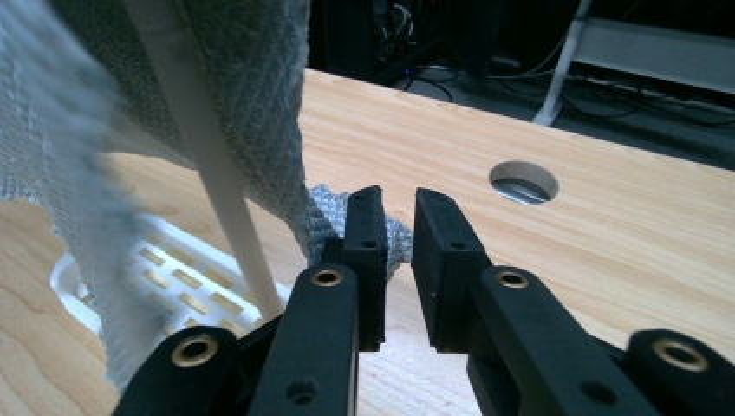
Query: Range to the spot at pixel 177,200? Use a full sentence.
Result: The spot at pixel 177,200 lies at roughly 0.278 m from the camera.
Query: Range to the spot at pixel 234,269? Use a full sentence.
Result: The spot at pixel 234,269 lies at roughly 0.214 m from the camera.
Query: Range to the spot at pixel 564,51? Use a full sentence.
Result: The spot at pixel 564,51 lies at roughly 1.264 m from the camera.
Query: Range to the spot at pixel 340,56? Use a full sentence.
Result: The spot at pixel 340,56 lies at roughly 1.495 m from the camera.
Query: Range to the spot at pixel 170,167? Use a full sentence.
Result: The spot at pixel 170,167 lies at roughly 0.308 m from the camera.
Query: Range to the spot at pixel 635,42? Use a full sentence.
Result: The spot at pixel 635,42 lies at roughly 1.171 m from the camera.
